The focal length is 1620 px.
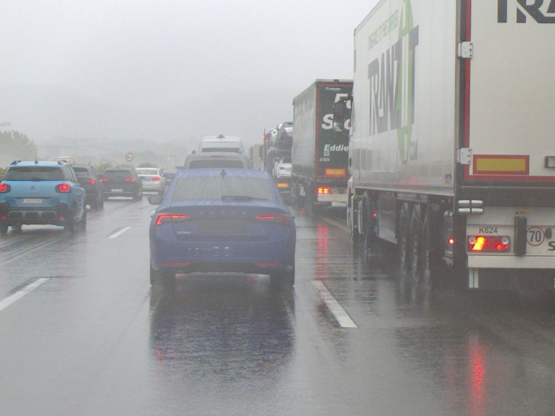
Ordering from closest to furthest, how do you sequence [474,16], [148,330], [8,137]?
1. [474,16]
2. [148,330]
3. [8,137]

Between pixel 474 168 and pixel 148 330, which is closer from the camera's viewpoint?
pixel 474 168

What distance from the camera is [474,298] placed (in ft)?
52.3

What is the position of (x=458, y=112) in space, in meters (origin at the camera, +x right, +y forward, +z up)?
(1.79, 15.99, 0.93)

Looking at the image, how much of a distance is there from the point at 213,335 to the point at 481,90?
4.65 m

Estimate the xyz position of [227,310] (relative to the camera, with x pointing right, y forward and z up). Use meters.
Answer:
(-0.58, 18.48, -1.17)

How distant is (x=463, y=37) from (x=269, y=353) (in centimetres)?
458

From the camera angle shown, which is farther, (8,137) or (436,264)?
(8,137)

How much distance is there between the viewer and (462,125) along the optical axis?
15962 mm

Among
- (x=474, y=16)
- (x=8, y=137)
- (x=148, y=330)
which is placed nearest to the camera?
(x=474, y=16)

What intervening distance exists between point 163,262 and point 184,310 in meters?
0.60

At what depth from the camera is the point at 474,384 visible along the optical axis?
15.9m

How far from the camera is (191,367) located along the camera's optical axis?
60.6 feet

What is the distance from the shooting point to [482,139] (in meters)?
15.9

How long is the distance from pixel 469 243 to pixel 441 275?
46cm

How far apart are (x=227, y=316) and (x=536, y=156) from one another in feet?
14.2

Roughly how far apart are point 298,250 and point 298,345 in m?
1.09

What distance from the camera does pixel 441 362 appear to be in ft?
52.5

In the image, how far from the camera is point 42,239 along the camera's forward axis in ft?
113

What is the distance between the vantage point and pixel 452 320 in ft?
52.5

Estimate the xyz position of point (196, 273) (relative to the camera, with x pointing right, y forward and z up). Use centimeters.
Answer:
(-94, 1865, -75)

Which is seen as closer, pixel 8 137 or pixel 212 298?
pixel 212 298

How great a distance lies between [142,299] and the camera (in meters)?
18.4
